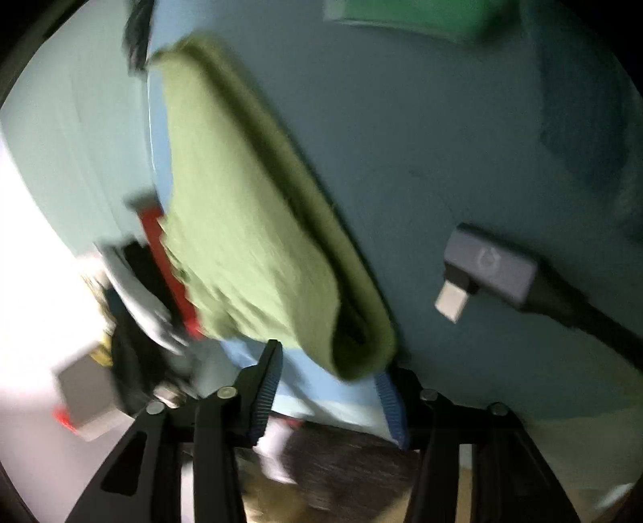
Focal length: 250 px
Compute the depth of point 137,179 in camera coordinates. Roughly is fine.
0.43 metres.
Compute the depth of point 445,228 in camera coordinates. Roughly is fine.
0.06 metres.
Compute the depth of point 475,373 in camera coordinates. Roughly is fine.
0.08 metres.
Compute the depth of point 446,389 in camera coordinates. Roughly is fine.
0.09 metres.
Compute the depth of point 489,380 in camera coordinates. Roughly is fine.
0.07 metres.
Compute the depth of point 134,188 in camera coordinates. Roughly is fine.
0.45 metres.
